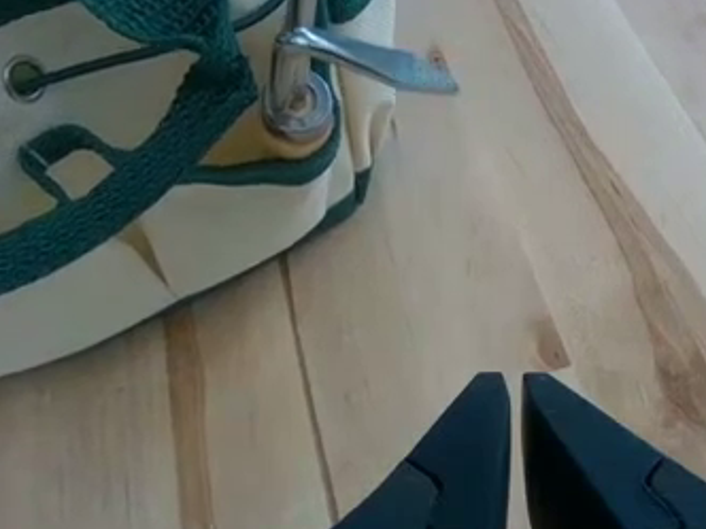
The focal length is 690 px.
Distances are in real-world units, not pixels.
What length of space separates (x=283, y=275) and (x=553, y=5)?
184mm

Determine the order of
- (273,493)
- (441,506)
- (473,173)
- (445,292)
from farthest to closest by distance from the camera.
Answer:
(473,173)
(445,292)
(273,493)
(441,506)

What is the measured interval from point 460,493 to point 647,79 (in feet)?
0.89

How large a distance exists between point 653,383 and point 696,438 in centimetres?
2.2

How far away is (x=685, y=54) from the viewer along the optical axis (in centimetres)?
29.3

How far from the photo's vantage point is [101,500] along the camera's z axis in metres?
0.22

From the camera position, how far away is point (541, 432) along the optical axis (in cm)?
8.7

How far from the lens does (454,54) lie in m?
0.31

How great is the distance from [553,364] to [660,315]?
4.3cm

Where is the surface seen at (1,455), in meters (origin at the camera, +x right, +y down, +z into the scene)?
(-0.110, 0.061, 0.236)

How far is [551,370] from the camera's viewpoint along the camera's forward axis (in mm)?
224

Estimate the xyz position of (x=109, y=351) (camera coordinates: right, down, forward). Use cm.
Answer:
(-8.2, 3.0, 25.2)

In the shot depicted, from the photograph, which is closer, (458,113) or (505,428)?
(505,428)

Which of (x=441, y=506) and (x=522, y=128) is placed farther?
(x=522, y=128)

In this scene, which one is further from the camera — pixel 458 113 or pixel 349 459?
pixel 458 113

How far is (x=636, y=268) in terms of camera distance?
24.0 centimetres

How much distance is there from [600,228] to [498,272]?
0.04 metres

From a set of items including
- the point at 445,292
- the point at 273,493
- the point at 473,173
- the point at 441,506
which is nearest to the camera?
the point at 441,506

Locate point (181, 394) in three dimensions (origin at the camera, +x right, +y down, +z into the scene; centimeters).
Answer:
(-5.5, 4.3, 23.9)

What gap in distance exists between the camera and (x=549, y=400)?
0.09m

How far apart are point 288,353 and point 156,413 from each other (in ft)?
0.15

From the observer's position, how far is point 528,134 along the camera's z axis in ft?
0.92

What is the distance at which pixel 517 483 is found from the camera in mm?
204
